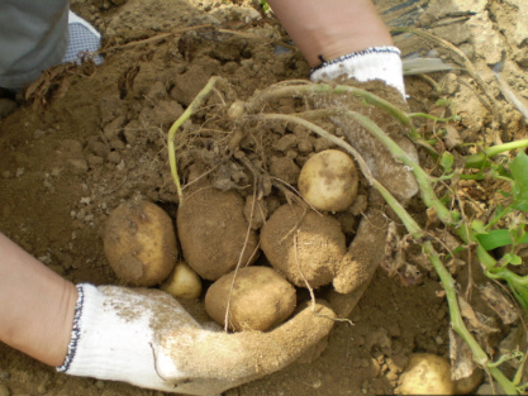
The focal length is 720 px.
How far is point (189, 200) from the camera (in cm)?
59.2
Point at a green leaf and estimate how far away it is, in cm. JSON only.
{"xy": [505, 239], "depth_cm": 53.0}
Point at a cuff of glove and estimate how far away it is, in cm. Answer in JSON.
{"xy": [365, 67], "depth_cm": 61.6}
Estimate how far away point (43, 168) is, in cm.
62.6
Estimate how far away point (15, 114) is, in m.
0.654
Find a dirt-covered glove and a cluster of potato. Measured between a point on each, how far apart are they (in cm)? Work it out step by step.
Dirt-covered glove: pixel (177, 343), depth ≈ 55.0 cm
Cluster of potato: pixel (237, 246), depth ≈ 58.8 cm
Gap across the image ≈ 8.6 cm
Depth gap = 58.8 - 55.0 = 3.8 cm
Total distance = sqrt(gap across the image^2 + depth gap^2) = sqrt(8.6^2 + 3.8^2) = 9.4 cm
